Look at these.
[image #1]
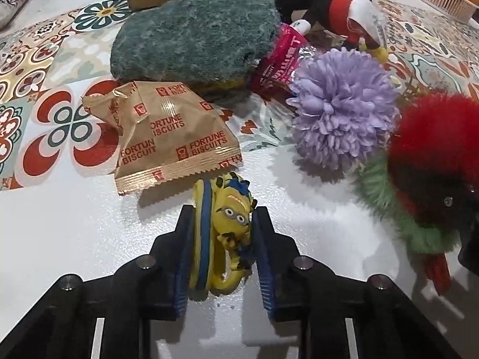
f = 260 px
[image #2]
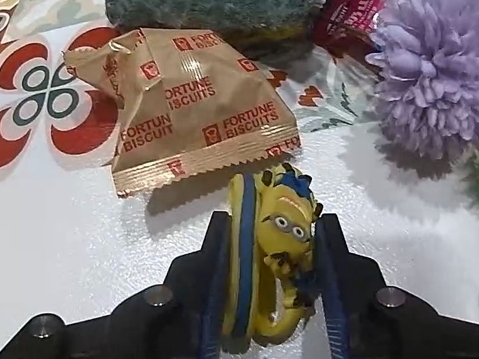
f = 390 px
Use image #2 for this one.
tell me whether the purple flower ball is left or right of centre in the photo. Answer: Right
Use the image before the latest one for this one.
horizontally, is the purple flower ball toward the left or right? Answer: Right
